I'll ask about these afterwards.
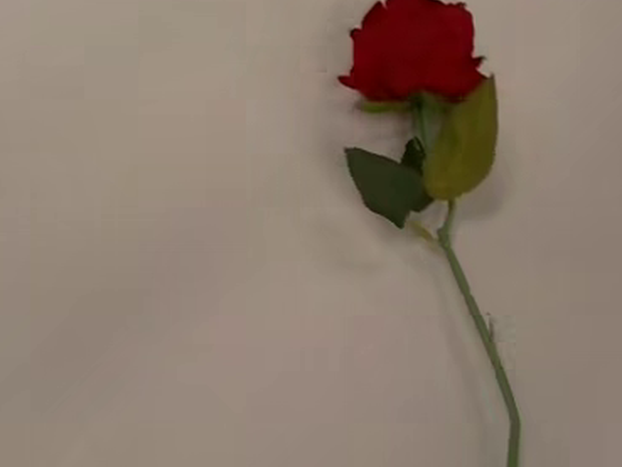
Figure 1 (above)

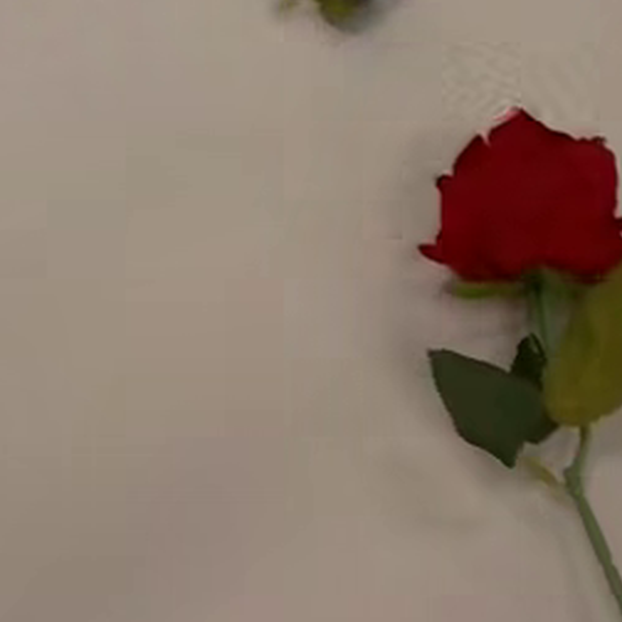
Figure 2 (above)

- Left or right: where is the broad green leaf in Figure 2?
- right
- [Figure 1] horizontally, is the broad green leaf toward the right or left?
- right
